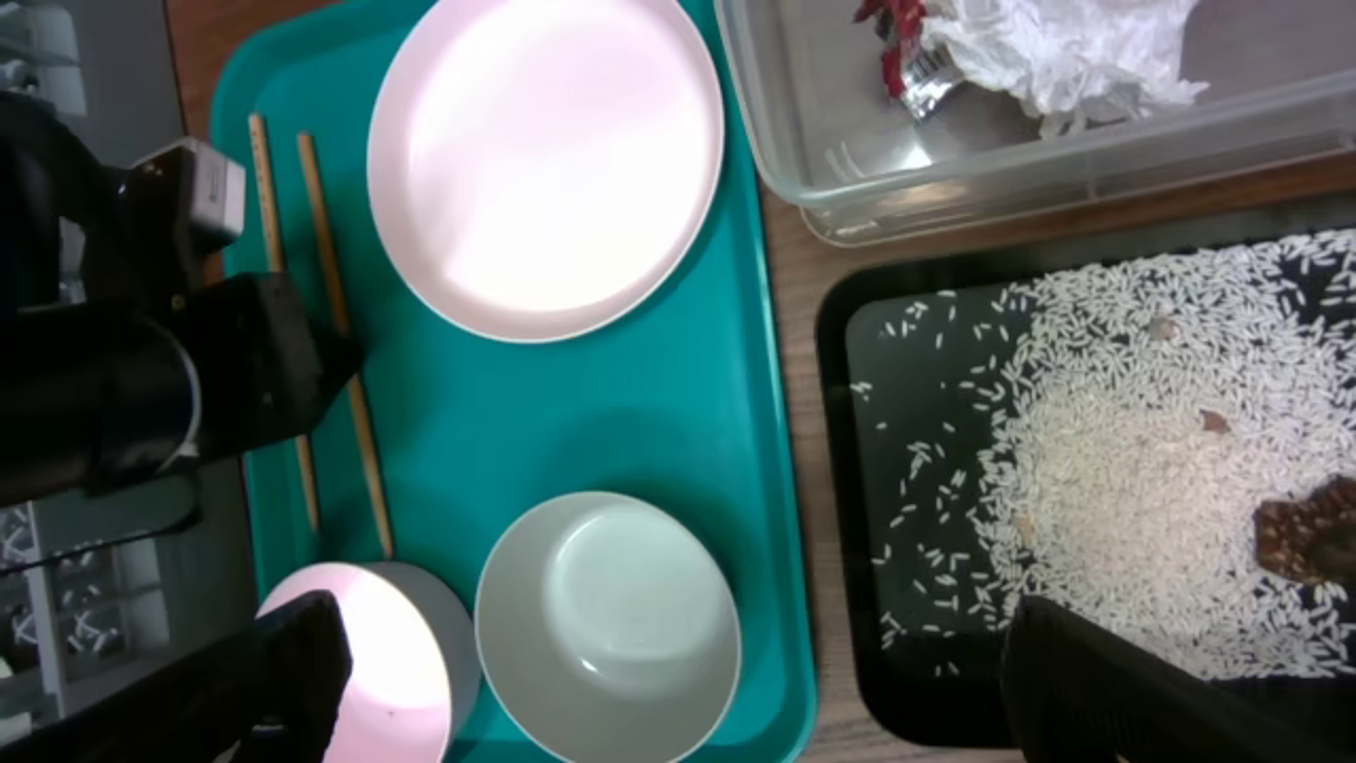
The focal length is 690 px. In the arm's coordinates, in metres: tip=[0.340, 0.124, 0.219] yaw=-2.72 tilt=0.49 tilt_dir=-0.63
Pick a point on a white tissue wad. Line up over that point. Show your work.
White tissue wad: at (1081, 56)
Spot straight below the gripper: (801, 451)
Offset right in the image: about 0.098 m
Offset up in the image: about 0.145 m
Image right, in the arm's axes = (cos(yaw), sin(yaw)) = (cos(-2.72), sin(-2.72)) = (-0.912, -0.409)
Image up, in the arm's axes = (-sin(yaw), cos(yaw)) = (0.409, -0.912)
Move = offset right * image right + offset up * image up = 0.098 * (-0.912, -0.409) + 0.145 * (0.409, -0.912) = (-0.030, -0.172) m
New position = tip + move = (0.340, 0.124) + (-0.030, -0.172) = (0.310, -0.048) m
Length of the move = sqrt((-0.030)^2 + (-0.172)^2) = 0.175 m
Already lined up (within 0.02 m)? 0.175 >= 0.02, so no
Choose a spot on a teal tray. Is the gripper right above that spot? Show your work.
Teal tray: at (638, 410)
Spot straight below the gripper: (801, 451)
Offset right in the image: about -0.079 m
Offset up in the image: about 0.018 m
Image right, in the arm's axes = (cos(yaw), sin(yaw)) = (cos(-2.72), sin(-2.72)) = (-0.912, -0.409)
Image up, in the arm's axes = (-sin(yaw), cos(yaw)) = (0.409, -0.912)
Move = offset right * image right + offset up * image up = -0.079 * (-0.912, -0.409) + 0.018 * (0.409, -0.912) = (0.079, 0.016) m
New position = tip + move = (0.340, 0.124) + (0.079, 0.016) = (0.419, 0.140) m
Length of the move = sqrt(0.079^2 + 0.016^2) = 0.081 m
Lined up (within 0.02 m)? 0.081 >= 0.02, so no
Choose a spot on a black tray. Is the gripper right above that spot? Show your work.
Black tray: at (939, 711)
Spot straight below the gripper: (801, 451)
Offset right in the image: about 0.060 m
Offset up in the image: about -0.110 m
Image right, in the arm's axes = (cos(yaw), sin(yaw)) = (cos(-2.72), sin(-2.72)) = (-0.912, -0.409)
Image up, in the arm's axes = (-sin(yaw), cos(yaw)) = (0.409, -0.912)
Move = offset right * image right + offset up * image up = 0.060 * (-0.912, -0.409) + (-0.110) * (0.409, -0.912) = (-0.100, 0.076) m
New position = tip + move = (0.340, 0.124) + (-0.100, 0.076) = (0.240, 0.200) m
Length of the move = sqrt((-0.100)^2 + 0.076^2) = 0.126 m
Lined up (within 0.02 m)? 0.126 >= 0.02, so no
